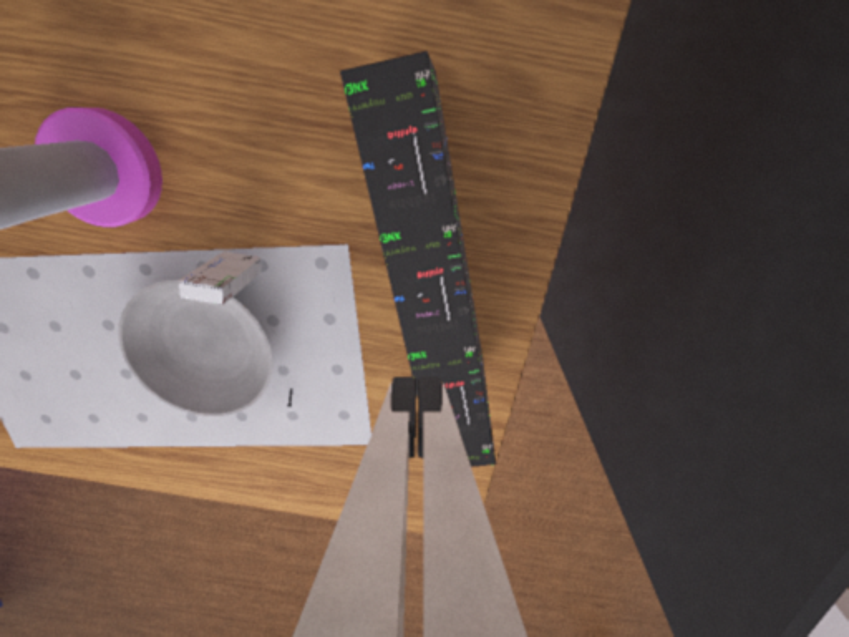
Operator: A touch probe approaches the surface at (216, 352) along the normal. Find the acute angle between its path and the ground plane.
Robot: 90 degrees
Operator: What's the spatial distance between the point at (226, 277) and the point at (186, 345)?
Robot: 0.130 m
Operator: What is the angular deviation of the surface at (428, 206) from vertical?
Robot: 90 degrees
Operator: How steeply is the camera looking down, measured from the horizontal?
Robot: 65 degrees
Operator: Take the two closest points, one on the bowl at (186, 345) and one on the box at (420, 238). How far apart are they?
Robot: 0.139 m
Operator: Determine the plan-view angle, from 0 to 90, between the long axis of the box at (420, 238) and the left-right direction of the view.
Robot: 79 degrees
